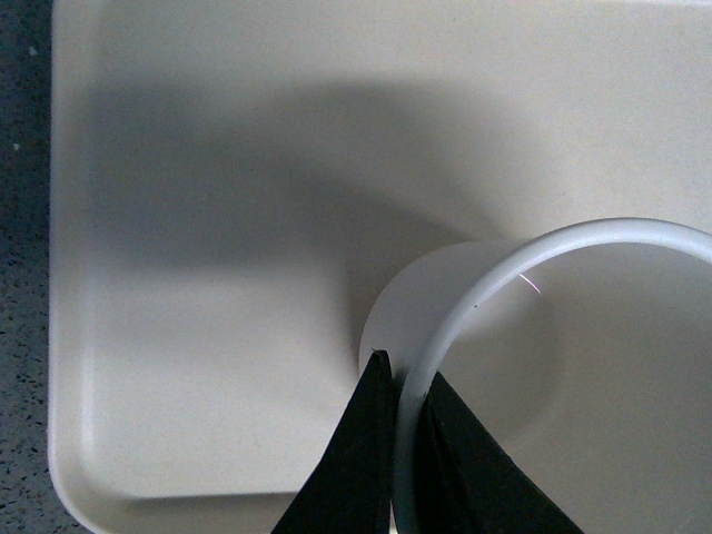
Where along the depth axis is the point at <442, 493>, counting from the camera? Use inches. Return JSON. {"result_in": 2.6}
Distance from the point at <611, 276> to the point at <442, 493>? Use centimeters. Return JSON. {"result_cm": 8.8}
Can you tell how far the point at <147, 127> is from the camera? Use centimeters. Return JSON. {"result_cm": 15.5}
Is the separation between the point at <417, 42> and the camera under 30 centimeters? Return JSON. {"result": true}
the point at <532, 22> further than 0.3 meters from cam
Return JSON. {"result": false}
